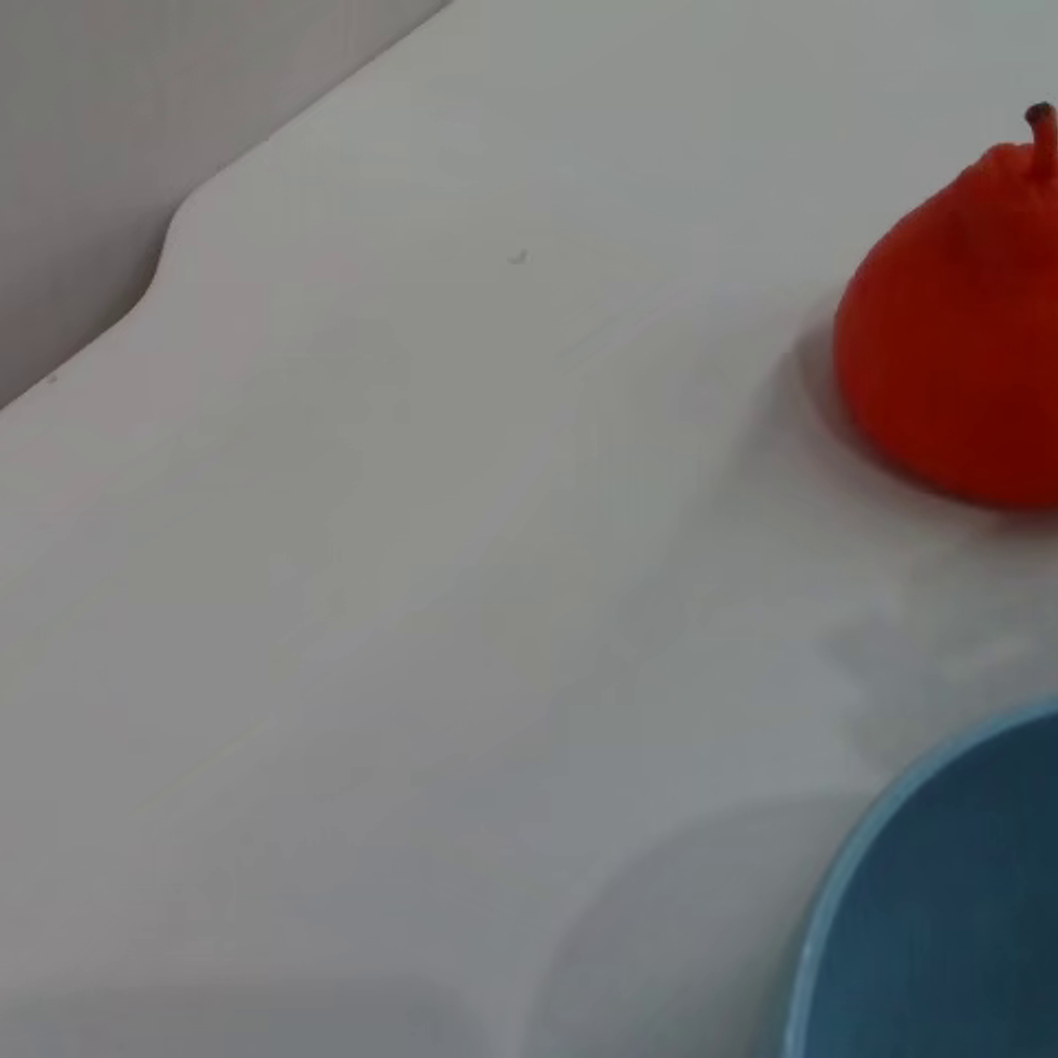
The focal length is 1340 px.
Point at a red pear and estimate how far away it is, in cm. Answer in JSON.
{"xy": [984, 331], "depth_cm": 30.9}
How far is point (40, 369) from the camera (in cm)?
40.2
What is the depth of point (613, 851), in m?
0.275
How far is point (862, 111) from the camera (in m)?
0.444
